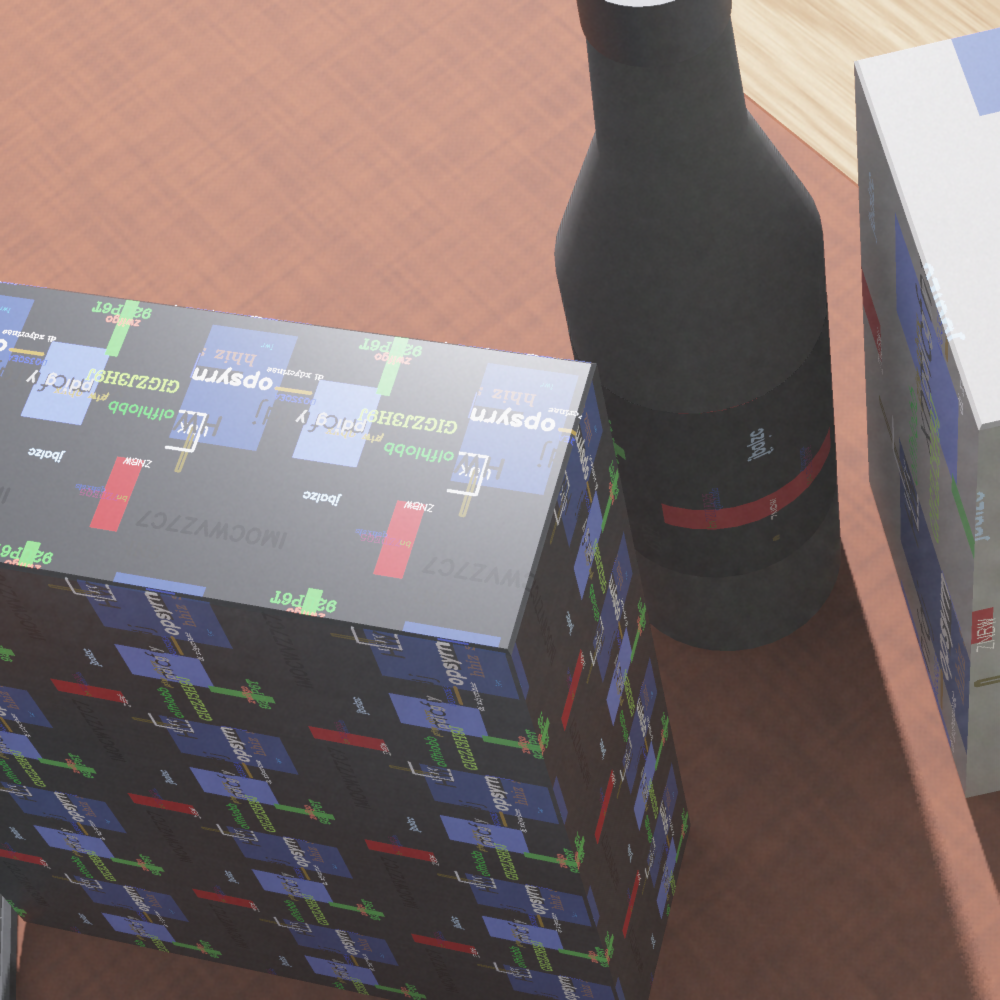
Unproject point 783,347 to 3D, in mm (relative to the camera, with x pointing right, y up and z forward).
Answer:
(62, 34, 528)

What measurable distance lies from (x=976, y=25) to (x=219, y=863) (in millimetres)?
1226

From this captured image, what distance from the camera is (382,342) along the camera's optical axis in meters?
0.443

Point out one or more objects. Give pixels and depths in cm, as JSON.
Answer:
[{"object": "bottle", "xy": [703, 328], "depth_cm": 51.4}]

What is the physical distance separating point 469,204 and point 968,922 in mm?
269

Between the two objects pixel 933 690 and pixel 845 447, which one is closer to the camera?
pixel 933 690

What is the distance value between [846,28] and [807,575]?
3.603 feet

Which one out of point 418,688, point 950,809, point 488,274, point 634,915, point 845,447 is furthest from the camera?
point 488,274

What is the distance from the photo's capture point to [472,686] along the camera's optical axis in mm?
421

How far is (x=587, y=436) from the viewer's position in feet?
1.429

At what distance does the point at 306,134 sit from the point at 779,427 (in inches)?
10.02

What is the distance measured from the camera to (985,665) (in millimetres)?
542

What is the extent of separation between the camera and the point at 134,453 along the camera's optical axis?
43.8cm

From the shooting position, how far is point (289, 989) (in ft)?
1.980

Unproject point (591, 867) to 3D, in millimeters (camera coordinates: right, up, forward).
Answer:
(19, -76, 497)

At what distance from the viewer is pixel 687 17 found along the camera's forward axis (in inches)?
17.80

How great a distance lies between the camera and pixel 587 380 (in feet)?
1.416

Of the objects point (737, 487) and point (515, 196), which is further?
point (515, 196)
